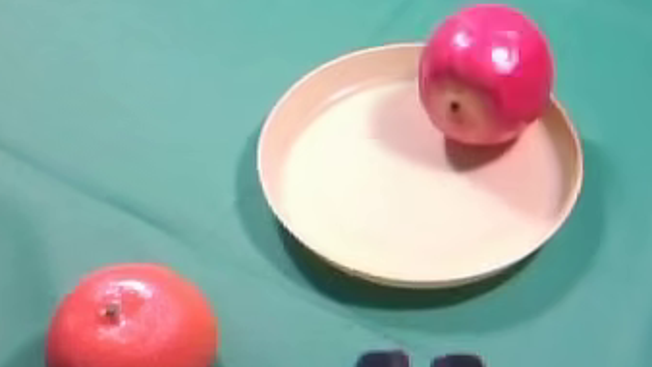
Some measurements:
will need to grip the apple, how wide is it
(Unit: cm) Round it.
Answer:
Probably around 7 centimeters.
